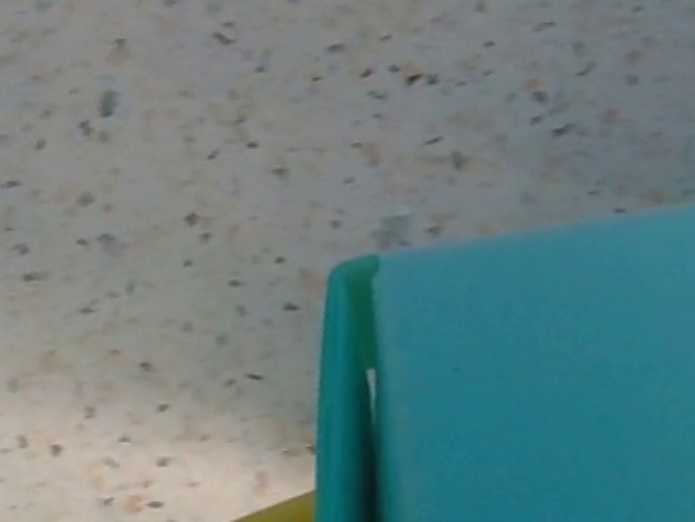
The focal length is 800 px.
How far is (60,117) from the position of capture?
0.531 feet

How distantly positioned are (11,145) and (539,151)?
106 mm

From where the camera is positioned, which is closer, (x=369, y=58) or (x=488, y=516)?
(x=488, y=516)

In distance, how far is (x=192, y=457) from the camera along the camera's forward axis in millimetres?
155

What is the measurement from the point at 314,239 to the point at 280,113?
0.027 m

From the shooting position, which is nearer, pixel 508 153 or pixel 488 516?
pixel 488 516

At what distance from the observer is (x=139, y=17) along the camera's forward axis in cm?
16.3

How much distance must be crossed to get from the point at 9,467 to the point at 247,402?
0.157 feet

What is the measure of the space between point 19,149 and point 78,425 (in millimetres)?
56

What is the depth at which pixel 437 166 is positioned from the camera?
157mm

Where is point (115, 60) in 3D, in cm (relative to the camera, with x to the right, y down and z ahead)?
(-4.7, -4.1, 16.2)

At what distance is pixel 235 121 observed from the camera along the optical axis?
0.160 meters

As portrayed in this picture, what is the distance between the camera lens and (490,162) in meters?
0.157

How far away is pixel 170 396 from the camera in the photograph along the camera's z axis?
0.156 metres

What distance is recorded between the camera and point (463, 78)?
6.24 inches

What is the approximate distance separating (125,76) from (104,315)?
4.8cm

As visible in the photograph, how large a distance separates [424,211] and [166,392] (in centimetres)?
6.2

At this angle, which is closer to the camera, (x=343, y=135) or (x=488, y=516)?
(x=488, y=516)

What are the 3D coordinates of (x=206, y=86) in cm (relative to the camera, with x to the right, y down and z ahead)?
(-2.8, -3.5, 16.1)

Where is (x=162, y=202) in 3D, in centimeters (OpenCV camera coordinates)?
(-3.7, -1.2, 15.9)

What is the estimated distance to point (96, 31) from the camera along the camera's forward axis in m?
0.163
